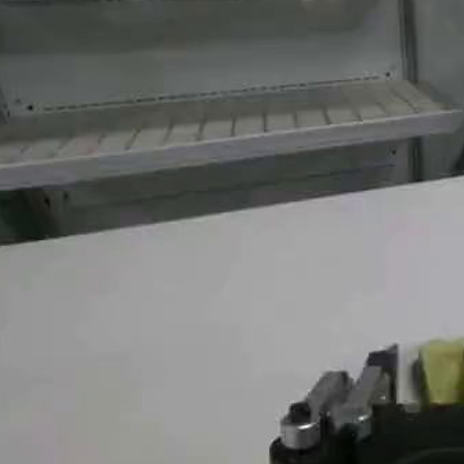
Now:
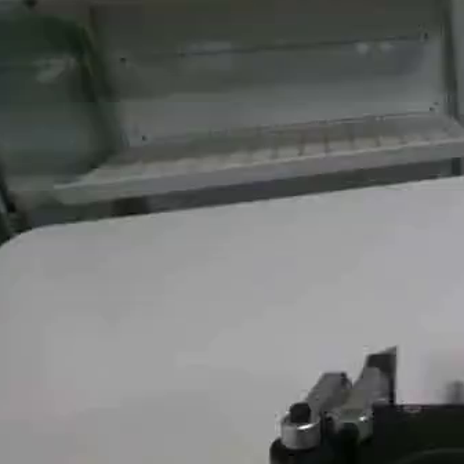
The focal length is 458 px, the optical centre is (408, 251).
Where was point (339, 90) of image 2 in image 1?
[278, 50]
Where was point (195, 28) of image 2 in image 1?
out of view
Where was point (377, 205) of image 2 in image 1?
[330, 229]
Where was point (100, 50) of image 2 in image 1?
out of view
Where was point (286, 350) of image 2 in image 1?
out of view
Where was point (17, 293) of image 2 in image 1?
out of view
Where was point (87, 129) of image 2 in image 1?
out of view
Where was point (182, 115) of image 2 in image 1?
[81, 79]
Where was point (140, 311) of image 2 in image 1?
out of view
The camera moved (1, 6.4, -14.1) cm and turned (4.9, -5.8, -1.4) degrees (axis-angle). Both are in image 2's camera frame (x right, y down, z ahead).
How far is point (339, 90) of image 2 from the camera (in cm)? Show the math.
Match in image 1: (278, 50)
Lens distortion: small
Without the rotation = (278, 50) rotated by (-4.9, 5.8, 1.4) degrees = (334, 97)
Disparity in y = 97 − 90 = 7 px, too small to triangulate
Depth by eye ≈ 126.7 cm
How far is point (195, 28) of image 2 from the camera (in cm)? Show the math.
Match in image 1: out of view, so can't triangulate
Depth by eye ≈ 113.9 cm
